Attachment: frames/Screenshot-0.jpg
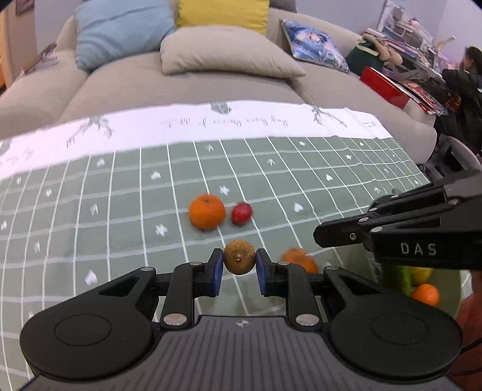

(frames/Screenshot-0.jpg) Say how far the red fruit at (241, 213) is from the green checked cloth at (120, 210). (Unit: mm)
161 mm
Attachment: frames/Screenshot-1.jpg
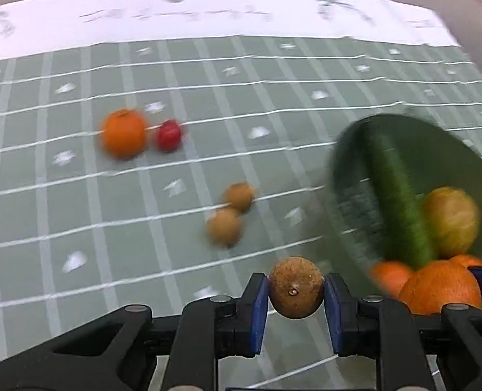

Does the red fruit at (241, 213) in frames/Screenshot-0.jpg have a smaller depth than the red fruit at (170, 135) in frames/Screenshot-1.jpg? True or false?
True
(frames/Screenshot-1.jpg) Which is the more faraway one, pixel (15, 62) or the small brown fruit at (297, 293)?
Pixel (15, 62)
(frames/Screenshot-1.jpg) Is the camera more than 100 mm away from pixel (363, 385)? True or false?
True
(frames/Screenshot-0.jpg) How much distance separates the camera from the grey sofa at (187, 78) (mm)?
547 mm
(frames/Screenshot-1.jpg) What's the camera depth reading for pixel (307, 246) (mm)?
326 mm
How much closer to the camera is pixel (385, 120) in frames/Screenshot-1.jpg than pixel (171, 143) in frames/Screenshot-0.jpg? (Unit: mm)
55 mm
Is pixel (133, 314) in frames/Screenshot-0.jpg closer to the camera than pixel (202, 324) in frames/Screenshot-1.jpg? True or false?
True
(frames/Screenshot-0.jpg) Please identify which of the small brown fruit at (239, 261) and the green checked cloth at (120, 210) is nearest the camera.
The small brown fruit
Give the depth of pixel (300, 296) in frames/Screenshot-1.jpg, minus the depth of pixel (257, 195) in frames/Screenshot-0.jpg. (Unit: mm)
-179 mm
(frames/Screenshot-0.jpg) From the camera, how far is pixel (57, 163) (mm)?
300 mm
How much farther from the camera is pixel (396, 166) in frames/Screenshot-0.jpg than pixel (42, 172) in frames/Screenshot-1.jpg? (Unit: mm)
149 mm
